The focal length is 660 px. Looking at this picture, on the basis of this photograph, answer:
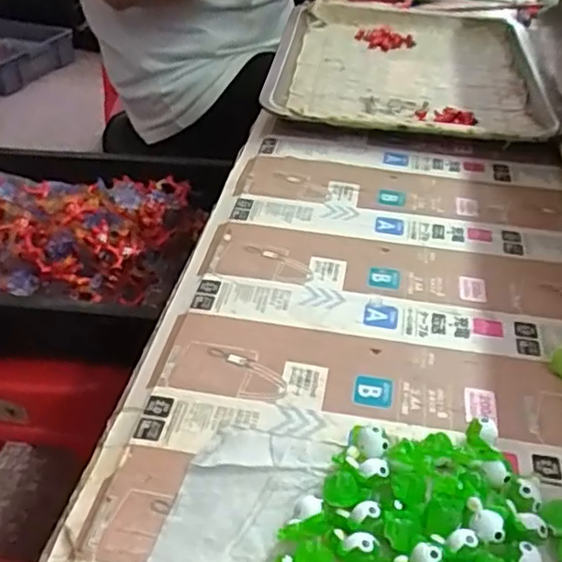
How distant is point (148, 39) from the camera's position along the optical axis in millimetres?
1049

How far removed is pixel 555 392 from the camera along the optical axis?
346 mm

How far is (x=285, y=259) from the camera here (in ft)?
1.419

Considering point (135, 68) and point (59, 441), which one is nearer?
point (59, 441)

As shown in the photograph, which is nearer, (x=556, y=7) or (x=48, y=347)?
(x=48, y=347)

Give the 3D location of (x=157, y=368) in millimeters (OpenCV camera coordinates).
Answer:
(-67, 47, 359)

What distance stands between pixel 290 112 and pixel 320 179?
76mm

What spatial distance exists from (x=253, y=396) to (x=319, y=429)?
0.130ft

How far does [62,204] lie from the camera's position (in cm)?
77.9

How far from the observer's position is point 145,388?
350 millimetres

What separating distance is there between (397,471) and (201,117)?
0.874 m

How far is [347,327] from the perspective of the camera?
0.384 metres

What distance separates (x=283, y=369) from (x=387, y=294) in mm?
89

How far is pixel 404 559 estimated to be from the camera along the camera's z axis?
0.869 feet

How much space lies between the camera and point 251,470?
0.304 metres

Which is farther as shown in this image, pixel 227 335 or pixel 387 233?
pixel 387 233

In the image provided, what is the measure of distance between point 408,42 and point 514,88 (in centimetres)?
15.7

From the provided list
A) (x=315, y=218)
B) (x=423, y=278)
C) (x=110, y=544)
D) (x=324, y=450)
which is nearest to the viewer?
(x=110, y=544)

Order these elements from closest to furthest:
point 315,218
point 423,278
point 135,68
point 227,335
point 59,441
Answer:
point 227,335, point 423,278, point 315,218, point 59,441, point 135,68

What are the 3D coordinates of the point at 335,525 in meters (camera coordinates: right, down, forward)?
(0.023, 0.103, 0.278)

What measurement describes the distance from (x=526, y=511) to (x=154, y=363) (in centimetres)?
20.2

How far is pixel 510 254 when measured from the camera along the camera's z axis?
440 mm

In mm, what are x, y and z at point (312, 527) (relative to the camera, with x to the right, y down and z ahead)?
(13, 102, 273)
